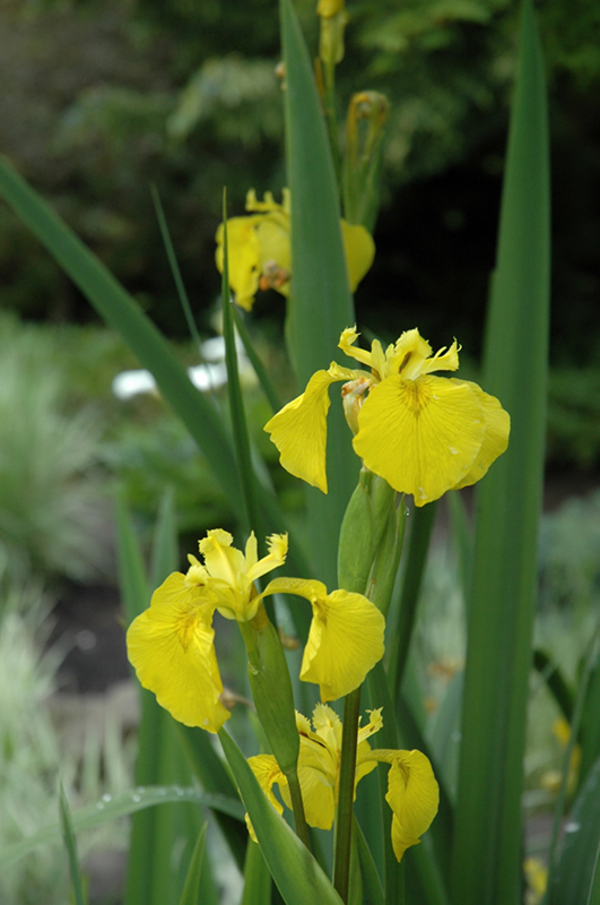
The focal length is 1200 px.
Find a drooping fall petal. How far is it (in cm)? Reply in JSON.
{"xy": [179, 654], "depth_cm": 36.9}
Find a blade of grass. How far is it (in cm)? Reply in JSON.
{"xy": [235, 396], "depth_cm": 43.5}
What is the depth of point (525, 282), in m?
0.55
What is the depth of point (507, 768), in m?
0.54
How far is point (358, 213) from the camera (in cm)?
55.0
